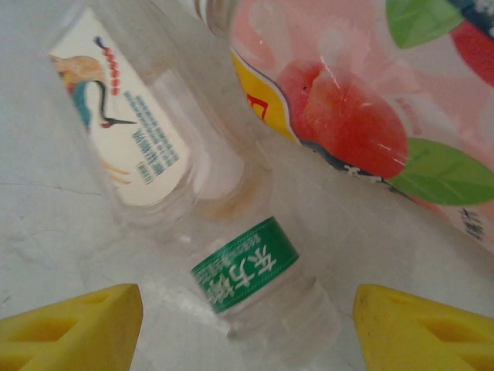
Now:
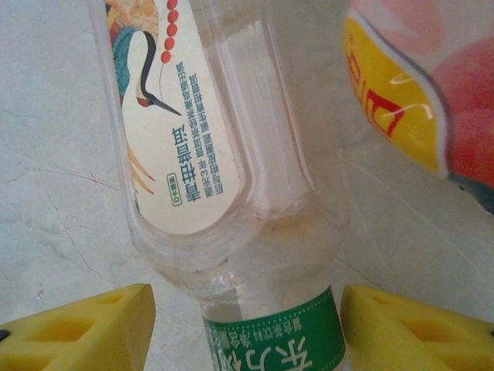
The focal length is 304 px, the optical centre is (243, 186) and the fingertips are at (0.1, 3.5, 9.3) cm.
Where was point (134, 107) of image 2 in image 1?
[99, 131]
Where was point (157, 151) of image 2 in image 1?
[125, 153]
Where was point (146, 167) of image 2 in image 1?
[120, 167]
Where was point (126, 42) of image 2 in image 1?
[82, 92]
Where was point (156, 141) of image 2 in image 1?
[122, 147]
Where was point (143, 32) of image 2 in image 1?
[93, 81]
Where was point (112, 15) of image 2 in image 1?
[66, 78]
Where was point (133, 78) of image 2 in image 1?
[94, 113]
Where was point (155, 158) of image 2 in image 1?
[125, 158]
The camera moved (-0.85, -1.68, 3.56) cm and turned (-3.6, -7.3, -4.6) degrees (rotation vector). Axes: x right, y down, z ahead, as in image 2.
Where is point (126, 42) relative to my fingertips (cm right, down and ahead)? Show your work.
In image 1: (82, 92)
Lens distortion: too large to triangulate
Depth ≈ 7.8 cm
Right of the camera = (x - centre x) * depth / focal length = (126 - 243) * 7.8 / 304 = -3.0 cm
Down from the camera = (y - centre y) * depth / focal length = (42 - 186) * 7.8 / 304 = -3.7 cm
Offset = (right, down, depth) - fingertips = (-3.0, -3.7, 7.8) - (0.1, 3.5, 9.3) = (-3.1, -7.2, -1.5) cm
Between the fingers? no
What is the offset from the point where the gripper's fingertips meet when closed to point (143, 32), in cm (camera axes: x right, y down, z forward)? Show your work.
In image 1: (93, 81)
Lens distortion: too large to triangulate
Depth ≈ 7.4 cm
Right of the camera = (x - centre x) * depth / focal length = (143 - 243) * 7.4 / 304 = -2.4 cm
Down from the camera = (y - centre y) * depth / focal length = (32 - 186) * 7.4 / 304 = -3.7 cm
Offset = (right, down, depth) - fingertips = (-2.4, -3.7, 7.4) - (0.1, 3.5, 9.3) = (-2.5, -7.2, -1.9) cm
Between the fingers? no
